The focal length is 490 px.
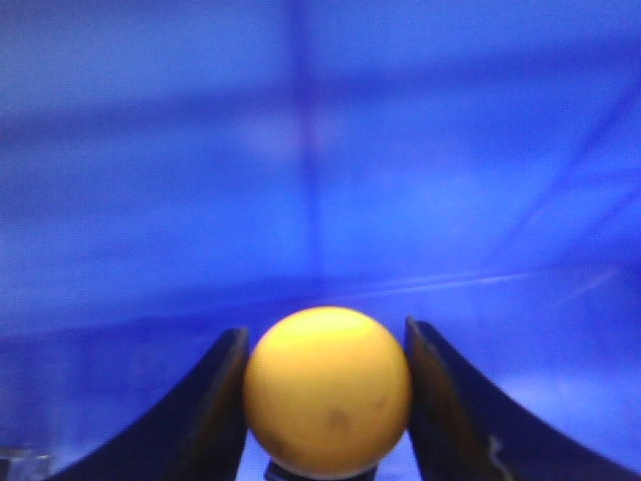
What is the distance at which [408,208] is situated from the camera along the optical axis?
14.2 cm

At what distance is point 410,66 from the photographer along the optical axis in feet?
0.293

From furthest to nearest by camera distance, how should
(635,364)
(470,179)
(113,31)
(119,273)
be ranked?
(635,364) → (119,273) → (470,179) → (113,31)

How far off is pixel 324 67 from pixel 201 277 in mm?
101

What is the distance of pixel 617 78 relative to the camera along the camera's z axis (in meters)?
0.102

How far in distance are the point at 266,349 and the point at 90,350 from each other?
0.123 metres

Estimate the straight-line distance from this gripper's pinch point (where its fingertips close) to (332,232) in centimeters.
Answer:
4.5

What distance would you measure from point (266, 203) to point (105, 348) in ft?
0.372

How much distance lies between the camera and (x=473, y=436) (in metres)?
0.071

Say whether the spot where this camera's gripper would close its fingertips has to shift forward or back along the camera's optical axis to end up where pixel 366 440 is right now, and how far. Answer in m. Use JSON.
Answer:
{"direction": "back", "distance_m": 0.020}

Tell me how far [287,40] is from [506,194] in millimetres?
89

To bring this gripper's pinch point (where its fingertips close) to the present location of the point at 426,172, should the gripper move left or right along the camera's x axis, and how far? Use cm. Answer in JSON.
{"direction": "right", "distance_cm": 2.5}

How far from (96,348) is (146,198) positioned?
4.27 inches

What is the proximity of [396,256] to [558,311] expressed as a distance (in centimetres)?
7.7

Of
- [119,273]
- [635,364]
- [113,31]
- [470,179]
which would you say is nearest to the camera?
[113,31]

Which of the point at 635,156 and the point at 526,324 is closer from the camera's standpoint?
the point at 635,156

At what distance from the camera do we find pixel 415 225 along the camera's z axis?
0.505 feet

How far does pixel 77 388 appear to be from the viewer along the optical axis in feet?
0.637

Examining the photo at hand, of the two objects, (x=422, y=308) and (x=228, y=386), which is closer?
(x=228, y=386)

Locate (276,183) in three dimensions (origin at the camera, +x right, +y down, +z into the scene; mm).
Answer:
(-10, -11, 119)

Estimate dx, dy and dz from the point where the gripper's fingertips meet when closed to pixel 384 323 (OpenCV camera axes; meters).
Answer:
(0.024, 0.006, 0.080)

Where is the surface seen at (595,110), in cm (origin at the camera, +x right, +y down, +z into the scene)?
(6.2, -2.6, 11.1)

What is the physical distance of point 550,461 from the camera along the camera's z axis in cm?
6.3

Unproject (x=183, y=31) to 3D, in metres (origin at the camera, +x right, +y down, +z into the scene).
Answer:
(-0.020, -0.030, 0.076)

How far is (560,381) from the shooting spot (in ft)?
0.620

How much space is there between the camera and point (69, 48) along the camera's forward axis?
7.6 centimetres
